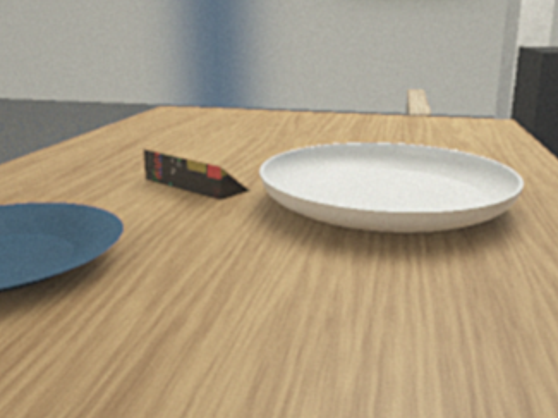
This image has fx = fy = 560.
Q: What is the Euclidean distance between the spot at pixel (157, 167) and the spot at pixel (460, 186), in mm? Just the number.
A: 354
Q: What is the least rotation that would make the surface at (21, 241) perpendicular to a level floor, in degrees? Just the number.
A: 89
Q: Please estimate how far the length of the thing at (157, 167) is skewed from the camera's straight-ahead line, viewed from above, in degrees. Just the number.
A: 50
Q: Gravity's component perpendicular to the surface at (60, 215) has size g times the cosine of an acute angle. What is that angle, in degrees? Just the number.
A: 24
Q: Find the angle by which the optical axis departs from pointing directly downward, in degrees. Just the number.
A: 71
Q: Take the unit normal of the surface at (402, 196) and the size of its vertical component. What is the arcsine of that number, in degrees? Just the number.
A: 90
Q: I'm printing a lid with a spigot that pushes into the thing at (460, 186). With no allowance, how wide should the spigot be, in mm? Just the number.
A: 268
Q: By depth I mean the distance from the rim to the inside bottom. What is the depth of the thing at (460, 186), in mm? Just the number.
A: 28
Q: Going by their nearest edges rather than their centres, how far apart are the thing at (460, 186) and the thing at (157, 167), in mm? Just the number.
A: 29
